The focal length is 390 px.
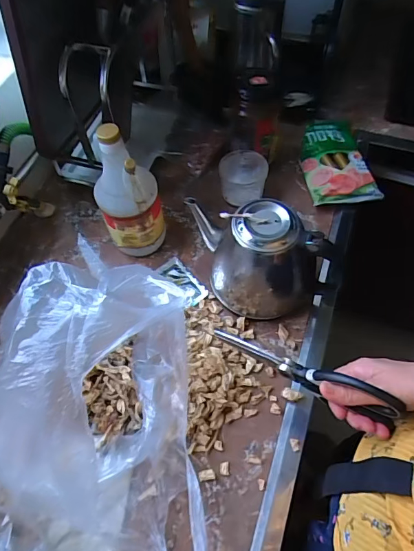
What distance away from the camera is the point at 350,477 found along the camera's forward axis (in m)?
0.38

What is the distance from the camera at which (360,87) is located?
819 millimetres

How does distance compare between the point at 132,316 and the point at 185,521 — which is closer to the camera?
the point at 132,316

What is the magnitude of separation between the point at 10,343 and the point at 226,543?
0.32 m

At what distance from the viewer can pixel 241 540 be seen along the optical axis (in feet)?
1.43

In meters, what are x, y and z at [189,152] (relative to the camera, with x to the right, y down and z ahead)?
(-0.032, -0.225, 0.720)

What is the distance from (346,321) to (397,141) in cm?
59.1

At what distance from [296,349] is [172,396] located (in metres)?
0.19

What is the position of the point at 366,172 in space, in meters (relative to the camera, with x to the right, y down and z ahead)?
(0.278, -0.180, 0.681)

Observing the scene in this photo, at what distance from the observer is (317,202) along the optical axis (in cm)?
66.2

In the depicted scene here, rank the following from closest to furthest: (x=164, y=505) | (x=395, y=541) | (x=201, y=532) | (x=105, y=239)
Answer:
1. (x=395, y=541)
2. (x=201, y=532)
3. (x=164, y=505)
4. (x=105, y=239)

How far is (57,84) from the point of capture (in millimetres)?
535

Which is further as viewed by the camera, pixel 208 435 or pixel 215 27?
pixel 215 27

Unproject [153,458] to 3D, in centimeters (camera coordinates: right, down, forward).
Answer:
(-6.2, 21.3, 45.5)

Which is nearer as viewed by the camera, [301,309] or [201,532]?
[201,532]

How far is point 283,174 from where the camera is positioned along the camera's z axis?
71.9 cm

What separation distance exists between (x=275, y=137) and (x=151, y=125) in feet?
0.83

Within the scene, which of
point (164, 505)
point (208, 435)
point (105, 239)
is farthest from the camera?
point (105, 239)

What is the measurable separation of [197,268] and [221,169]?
165mm

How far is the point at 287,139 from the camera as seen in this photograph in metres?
0.78

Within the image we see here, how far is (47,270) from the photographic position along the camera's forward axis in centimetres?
38.7

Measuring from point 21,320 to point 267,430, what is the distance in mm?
320

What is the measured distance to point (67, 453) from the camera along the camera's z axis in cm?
39.8
